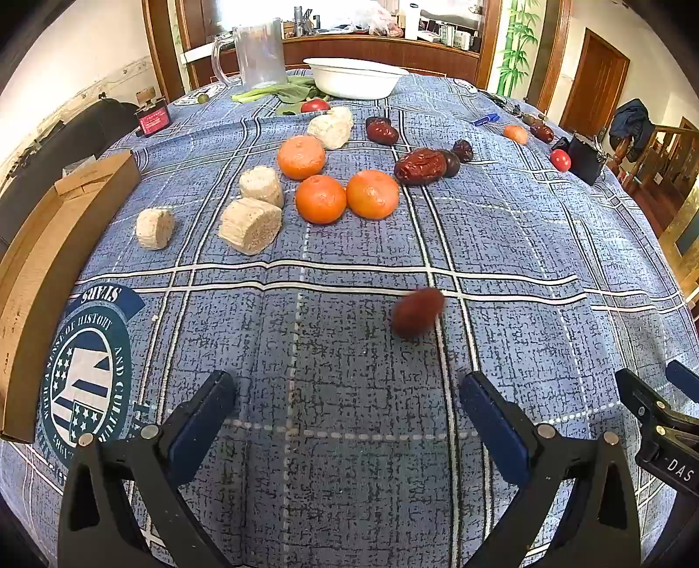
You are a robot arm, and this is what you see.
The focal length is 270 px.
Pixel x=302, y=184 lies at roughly 153 mm from the camera.
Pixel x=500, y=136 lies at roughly 239 mm from the camera.
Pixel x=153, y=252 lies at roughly 154 mm from the camera.
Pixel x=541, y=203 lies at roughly 186 mm from the camera.
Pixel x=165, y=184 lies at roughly 204 mm from the camera.
